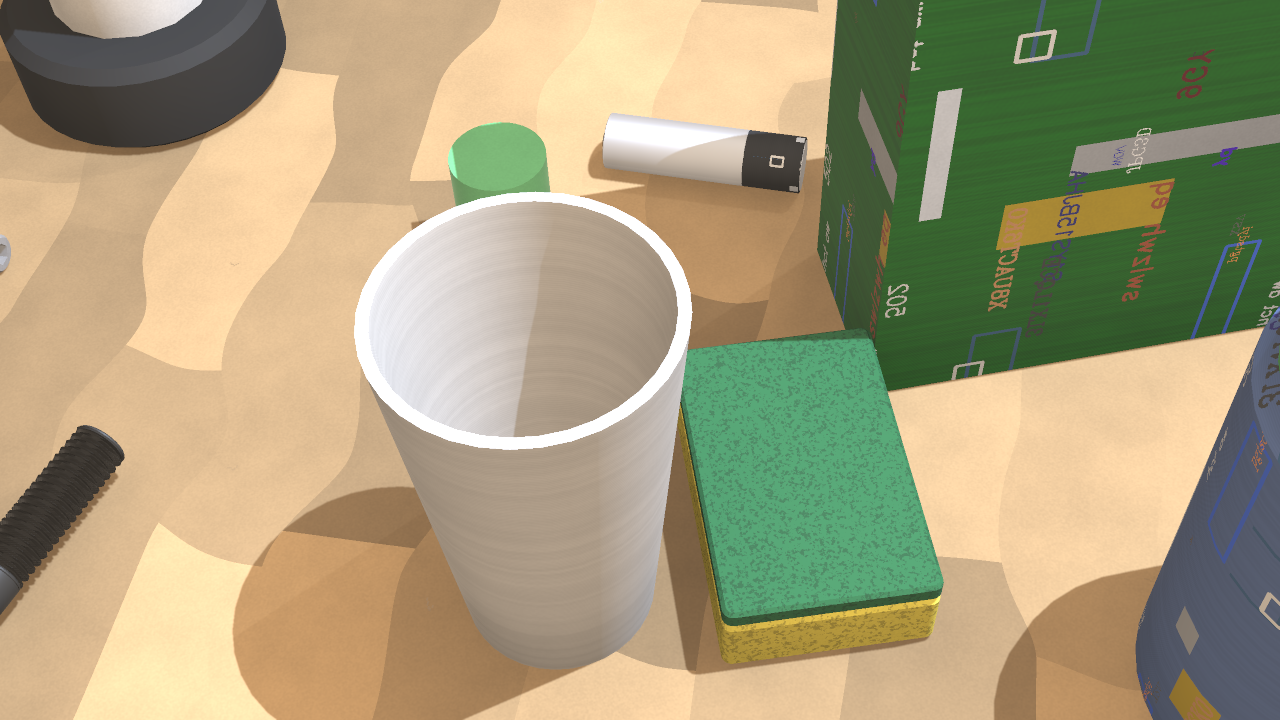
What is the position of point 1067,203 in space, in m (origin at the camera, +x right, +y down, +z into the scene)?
(0.112, -0.041, 0.415)

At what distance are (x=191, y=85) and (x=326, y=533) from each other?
0.17 metres

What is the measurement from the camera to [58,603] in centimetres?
42.9

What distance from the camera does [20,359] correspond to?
1.588 ft

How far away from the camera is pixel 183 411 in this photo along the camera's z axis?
469 mm

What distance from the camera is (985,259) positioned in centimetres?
42.6

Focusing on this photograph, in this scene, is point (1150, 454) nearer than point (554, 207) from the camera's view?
No

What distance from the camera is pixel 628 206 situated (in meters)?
0.52

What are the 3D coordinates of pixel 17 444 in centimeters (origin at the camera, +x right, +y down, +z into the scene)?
(-18.2, 2.5, 46.4)

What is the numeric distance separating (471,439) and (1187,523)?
0.17 meters

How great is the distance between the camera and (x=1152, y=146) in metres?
0.40

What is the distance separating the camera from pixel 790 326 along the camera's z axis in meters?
0.48

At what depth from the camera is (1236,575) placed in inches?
13.09

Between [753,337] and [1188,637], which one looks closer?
[1188,637]

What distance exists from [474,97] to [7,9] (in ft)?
0.52

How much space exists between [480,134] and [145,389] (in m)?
0.13

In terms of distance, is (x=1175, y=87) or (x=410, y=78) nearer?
(x=1175, y=87)
